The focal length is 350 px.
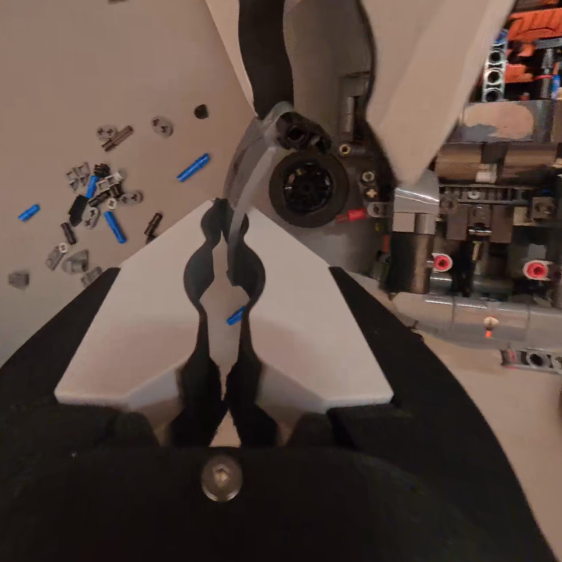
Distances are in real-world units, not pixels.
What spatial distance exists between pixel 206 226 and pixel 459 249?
0.401 feet

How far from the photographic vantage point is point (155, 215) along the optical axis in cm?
21.3

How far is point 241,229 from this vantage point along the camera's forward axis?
0.371 ft

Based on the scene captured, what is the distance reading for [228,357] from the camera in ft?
0.733

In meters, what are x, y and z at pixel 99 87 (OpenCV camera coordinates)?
(-0.126, -0.134, 0.211)

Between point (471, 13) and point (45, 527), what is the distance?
0.096 metres

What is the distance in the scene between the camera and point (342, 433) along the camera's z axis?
6.6 cm

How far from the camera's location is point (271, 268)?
96 mm

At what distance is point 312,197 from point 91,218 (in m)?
0.149

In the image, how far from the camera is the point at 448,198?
150mm

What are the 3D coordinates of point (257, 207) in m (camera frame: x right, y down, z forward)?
(-0.016, -0.046, 0.208)

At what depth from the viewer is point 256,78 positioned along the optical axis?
95 mm

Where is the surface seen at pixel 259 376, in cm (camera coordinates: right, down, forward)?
(-0.5, 1.8, 7.4)

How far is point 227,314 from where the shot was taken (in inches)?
8.66

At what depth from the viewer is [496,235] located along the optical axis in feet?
0.531

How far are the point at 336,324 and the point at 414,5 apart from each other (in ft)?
0.203
